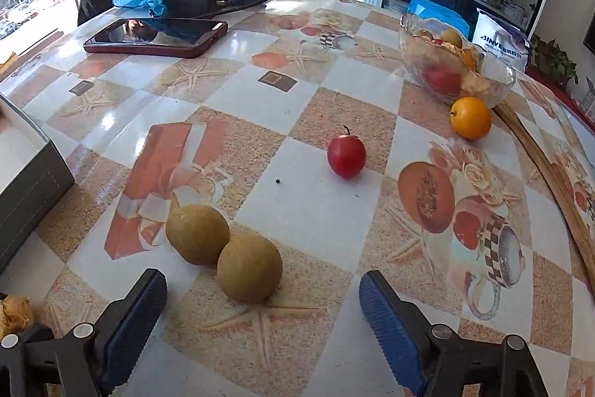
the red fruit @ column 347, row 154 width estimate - 2.2 centimeters.
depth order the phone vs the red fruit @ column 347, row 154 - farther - The phone.
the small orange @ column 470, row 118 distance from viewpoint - 16.4 centimeters.
